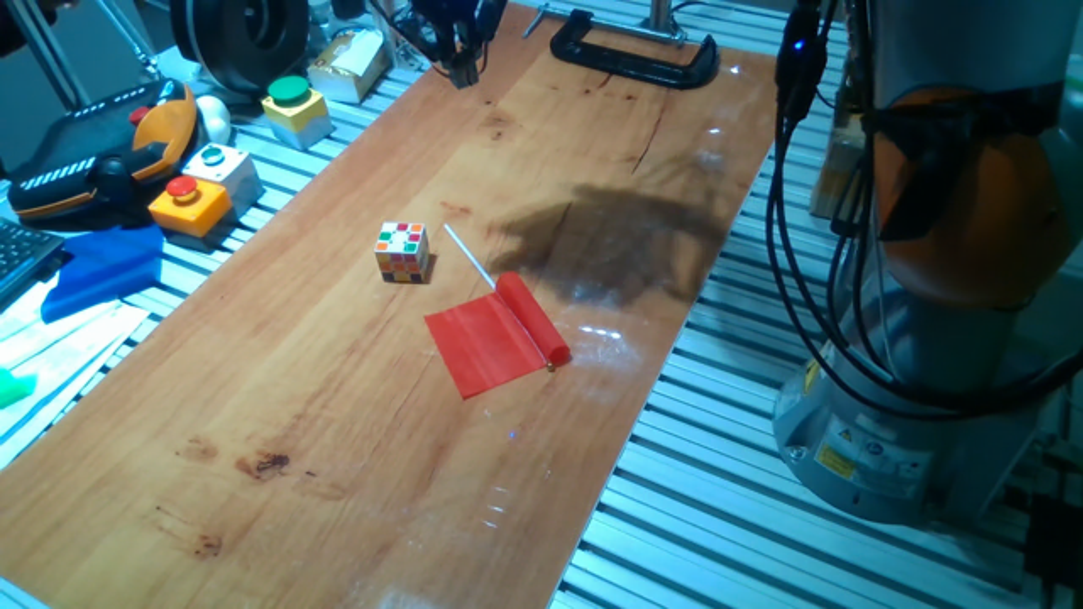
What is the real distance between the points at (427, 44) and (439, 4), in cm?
4.4
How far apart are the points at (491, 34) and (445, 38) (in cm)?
5.6
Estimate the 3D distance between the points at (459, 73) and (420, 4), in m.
0.092
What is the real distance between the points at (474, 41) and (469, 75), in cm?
4.5
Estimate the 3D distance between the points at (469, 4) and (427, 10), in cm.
4.4
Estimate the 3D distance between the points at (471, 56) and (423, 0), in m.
0.086
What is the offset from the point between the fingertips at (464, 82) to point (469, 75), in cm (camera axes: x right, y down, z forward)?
0.6, -0.6, -0.5
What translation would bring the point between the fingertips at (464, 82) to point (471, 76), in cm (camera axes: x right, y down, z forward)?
0.8, -0.4, -0.7
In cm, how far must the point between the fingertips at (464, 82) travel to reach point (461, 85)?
1.5
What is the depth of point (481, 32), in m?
0.838
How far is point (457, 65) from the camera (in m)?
0.843
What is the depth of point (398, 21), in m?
0.788
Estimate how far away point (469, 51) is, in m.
0.844
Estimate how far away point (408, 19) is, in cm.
79.0
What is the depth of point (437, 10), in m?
0.791
